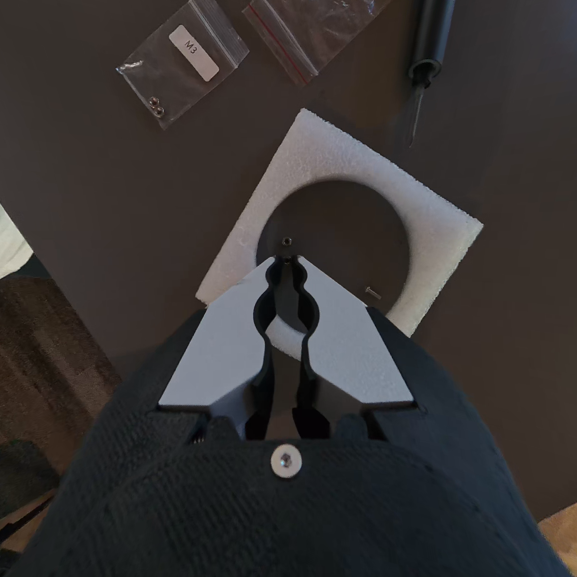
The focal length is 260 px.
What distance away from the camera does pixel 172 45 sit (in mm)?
137

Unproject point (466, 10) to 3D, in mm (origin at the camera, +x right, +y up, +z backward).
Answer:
(98, 153, -135)

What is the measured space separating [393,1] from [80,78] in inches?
6.91

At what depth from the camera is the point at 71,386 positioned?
1.281 m

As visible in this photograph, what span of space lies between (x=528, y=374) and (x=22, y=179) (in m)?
0.326

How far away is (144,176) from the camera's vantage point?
0.147 metres

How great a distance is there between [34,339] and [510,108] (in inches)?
69.09

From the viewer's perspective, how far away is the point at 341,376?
0.072m

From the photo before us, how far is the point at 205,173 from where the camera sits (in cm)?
14.7

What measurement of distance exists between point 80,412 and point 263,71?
5.555ft

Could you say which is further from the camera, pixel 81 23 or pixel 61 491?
pixel 81 23

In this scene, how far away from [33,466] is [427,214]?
2.025m

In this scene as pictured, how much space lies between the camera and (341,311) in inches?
3.71

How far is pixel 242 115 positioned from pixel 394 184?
0.093 metres

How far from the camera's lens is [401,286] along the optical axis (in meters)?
0.156

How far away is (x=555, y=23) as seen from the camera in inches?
5.35

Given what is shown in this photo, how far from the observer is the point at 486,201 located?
0.150 m

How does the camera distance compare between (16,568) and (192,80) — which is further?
(192,80)

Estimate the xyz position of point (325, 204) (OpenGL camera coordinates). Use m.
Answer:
(0.022, 0.050, -0.149)

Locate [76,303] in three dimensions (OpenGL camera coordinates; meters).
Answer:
(-0.127, -0.008, -0.158)
